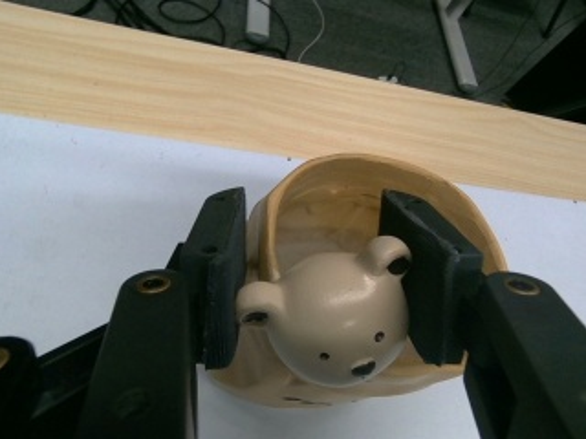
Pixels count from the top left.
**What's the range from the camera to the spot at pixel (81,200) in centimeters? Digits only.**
17.1

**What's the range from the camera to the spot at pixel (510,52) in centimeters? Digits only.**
157.9

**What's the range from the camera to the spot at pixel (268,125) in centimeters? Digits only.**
24.7

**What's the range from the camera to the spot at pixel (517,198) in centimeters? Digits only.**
25.4

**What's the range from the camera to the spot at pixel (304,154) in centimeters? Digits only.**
24.6

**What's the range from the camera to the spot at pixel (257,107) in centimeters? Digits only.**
25.1

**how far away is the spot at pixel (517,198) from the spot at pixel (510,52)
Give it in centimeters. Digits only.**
164.1

